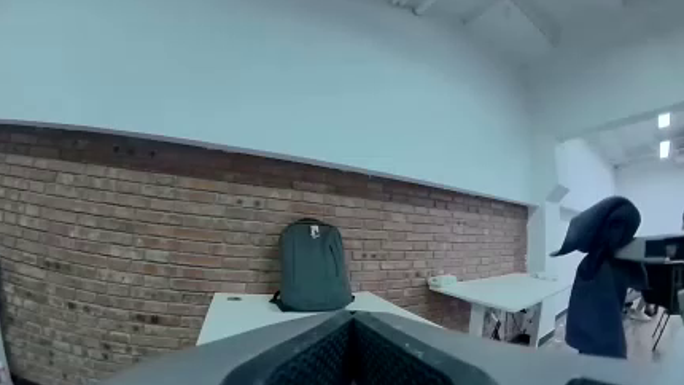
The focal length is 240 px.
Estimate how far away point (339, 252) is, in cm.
108.2
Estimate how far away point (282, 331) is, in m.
0.09
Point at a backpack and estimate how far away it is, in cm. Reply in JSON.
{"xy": [315, 277], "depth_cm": 92.6}
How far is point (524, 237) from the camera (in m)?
2.06
